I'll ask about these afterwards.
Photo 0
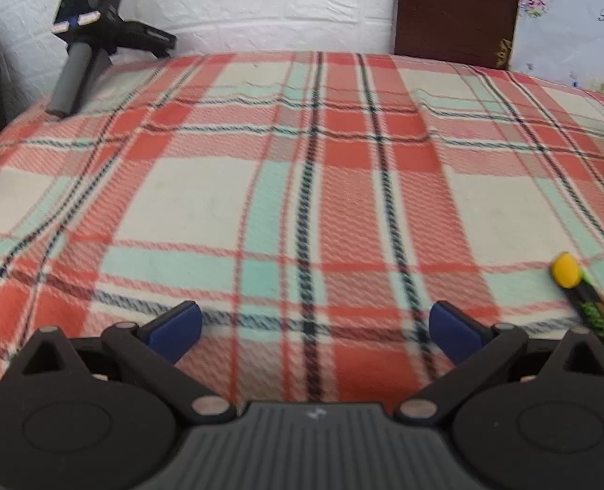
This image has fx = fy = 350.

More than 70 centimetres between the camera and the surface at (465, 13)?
no
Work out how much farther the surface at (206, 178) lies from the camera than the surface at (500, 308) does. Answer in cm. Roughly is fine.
7 centimetres
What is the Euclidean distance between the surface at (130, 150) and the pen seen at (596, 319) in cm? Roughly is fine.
32 centimetres
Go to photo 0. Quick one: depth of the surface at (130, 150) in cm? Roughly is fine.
24 centimetres
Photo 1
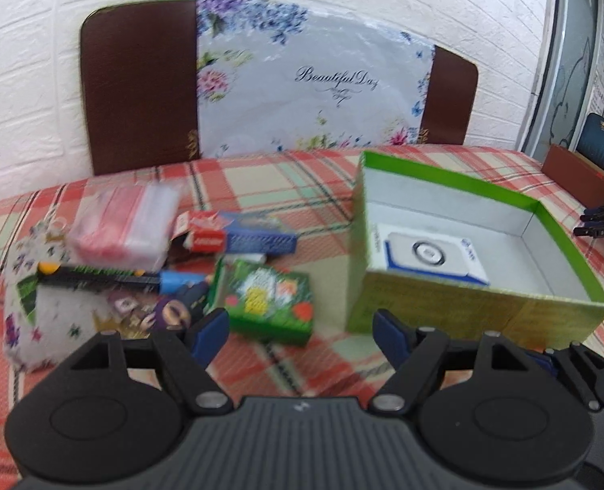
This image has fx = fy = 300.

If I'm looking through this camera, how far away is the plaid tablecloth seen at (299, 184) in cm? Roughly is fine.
38 centimetres
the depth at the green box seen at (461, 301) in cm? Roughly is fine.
18 centimetres
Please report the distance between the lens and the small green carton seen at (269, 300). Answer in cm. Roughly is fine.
20 centimetres
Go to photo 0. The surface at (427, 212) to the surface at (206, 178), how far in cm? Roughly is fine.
14 centimetres
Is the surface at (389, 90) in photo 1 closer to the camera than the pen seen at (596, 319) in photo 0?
no
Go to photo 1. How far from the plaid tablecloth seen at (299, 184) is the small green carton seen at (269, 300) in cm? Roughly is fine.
22 centimetres
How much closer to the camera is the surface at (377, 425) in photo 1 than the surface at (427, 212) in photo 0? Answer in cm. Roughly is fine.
14 centimetres
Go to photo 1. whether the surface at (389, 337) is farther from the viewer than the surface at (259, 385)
no
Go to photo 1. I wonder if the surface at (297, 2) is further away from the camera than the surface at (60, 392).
yes
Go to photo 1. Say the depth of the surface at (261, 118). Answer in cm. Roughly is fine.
44 centimetres
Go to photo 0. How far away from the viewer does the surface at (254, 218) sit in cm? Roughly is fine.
19 centimetres
